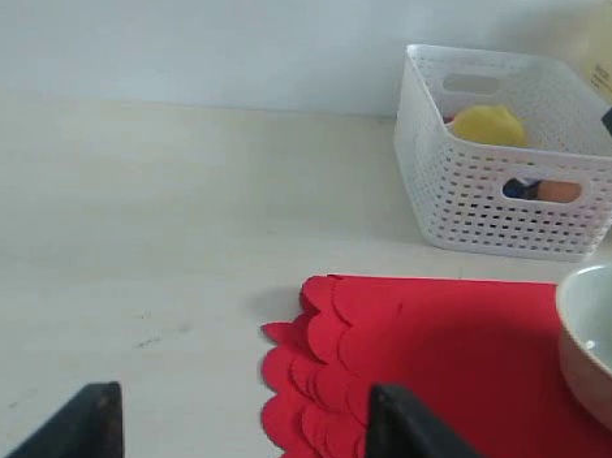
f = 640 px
> distance gripper fingertips→the red cloth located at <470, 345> in centimetres?
30.4 cm
> How far is the bowl located at <608, 303> displaced sideways from the gripper fingers in centimetres?
21.6 cm to the right
> distance camera the bowl located at <608, 303>
Report lengths in centimetres.
38.6 cm
